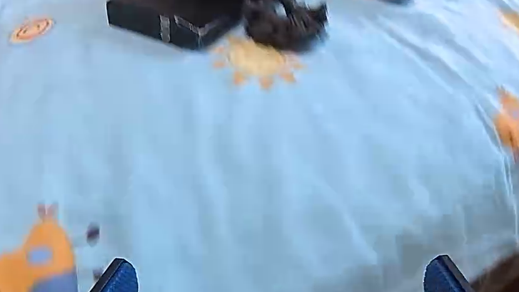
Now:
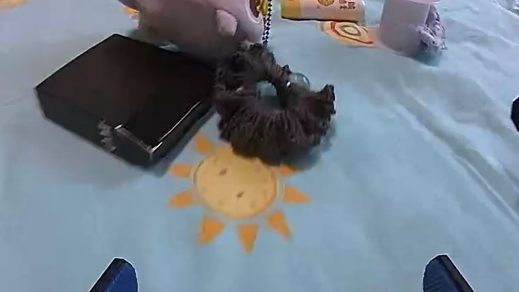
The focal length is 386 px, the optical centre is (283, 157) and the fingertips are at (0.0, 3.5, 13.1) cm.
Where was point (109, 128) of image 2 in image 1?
[168, 20]
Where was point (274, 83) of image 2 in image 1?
[284, 5]
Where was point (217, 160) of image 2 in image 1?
[243, 48]
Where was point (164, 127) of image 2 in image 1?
[208, 22]
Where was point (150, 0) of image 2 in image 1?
out of view
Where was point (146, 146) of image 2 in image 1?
[197, 29]
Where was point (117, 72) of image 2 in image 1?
out of view
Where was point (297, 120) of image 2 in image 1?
[301, 22]
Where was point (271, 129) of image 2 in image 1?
[282, 27]
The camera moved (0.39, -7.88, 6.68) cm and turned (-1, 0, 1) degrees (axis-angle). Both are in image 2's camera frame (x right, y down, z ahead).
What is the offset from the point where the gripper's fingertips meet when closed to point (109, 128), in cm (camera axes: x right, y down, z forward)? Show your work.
Same point in image 1: (168, 20)
Lens distortion: too large to triangulate
Depth: about 17.0 cm
Right of the camera: about -8.3 cm
Down from the camera: about -1.3 cm
Offset = (right, down, depth) - fingertips = (-8.3, -1.3, 17.0) - (0.0, 3.5, 13.1) = (-8.3, -4.8, 3.9) cm
Would the fingertips close on that exact spot? no
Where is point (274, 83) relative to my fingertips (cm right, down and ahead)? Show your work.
Same point in image 1: (284, 5)
Lens distortion: too large to triangulate
Depth: about 19.8 cm
Right of the camera = (x - centre x) * depth / focal length = (274 - 283) * 19.8 / 386 = -0.5 cm
Down from the camera = (y - centre y) * depth / focal length = (83 - 157) * 19.8 / 386 = -3.8 cm
Offset = (right, down, depth) - fingertips = (-0.5, -3.8, 19.8) - (0.0, 3.5, 13.1) = (-0.5, -7.3, 6.7) cm
Would the fingertips close on that exact spot? no
